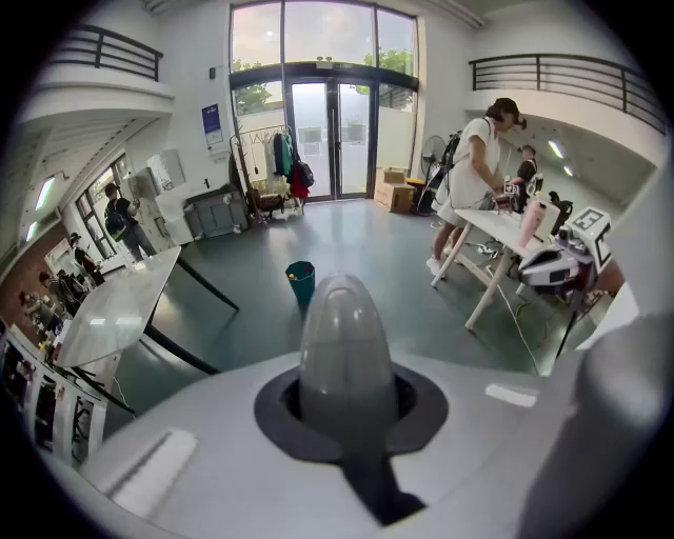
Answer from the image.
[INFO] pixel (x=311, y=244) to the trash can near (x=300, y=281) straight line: 900mm
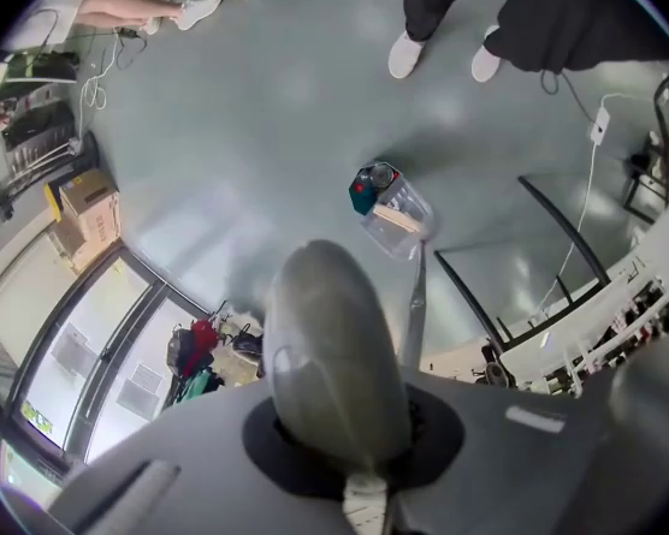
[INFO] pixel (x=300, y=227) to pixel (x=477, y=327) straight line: 1972mm
